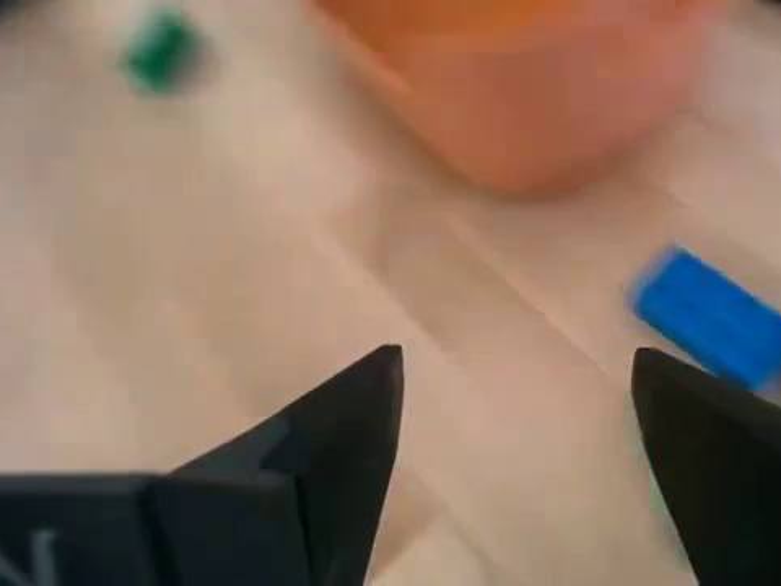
Operator: Estimate how much forward motion is left before the fingertips come level with the blue block at [744, 341]. Answer in centimetres.
Robot: 9.3 centimetres
Operator: How far is the green block at [161, 49] from my fingertips, in centimetres?
Robot: 42.2 centimetres
Operator: State whether the blue block at [744, 341] appears left or right of the gripper.
Robot: right
